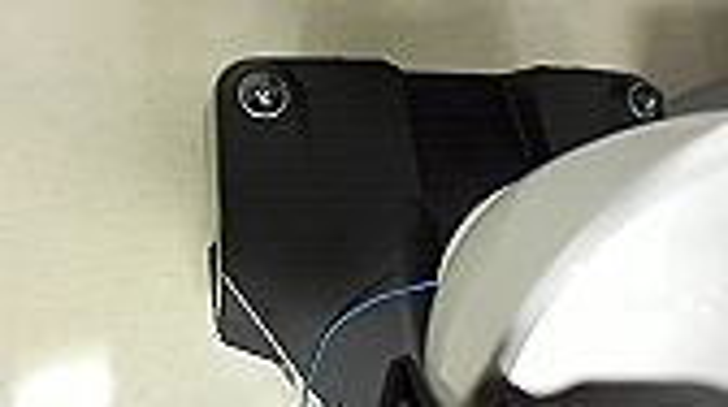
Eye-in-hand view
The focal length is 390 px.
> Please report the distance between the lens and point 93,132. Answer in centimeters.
67.1 centimeters
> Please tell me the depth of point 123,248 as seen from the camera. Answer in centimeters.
66.0 centimeters
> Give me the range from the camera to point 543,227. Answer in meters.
0.177 meters
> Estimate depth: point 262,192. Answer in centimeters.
41.4 centimeters
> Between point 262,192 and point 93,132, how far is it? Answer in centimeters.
45.2 centimeters
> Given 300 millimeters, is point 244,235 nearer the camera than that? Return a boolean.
false
